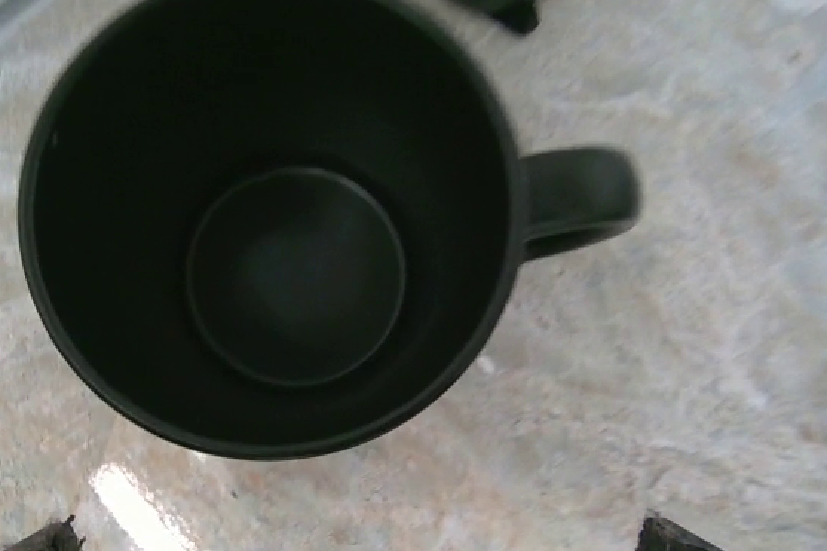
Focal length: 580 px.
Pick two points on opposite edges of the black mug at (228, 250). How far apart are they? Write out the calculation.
Actual size ≈ 8.1 cm
Edges: (83, 380), (460, 46)
Size in pixels = √((460 - 83)² + (380 - 46)²) = 504 px
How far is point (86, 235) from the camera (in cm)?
11.1
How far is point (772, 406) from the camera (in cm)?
19.7
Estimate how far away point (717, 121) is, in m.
0.20
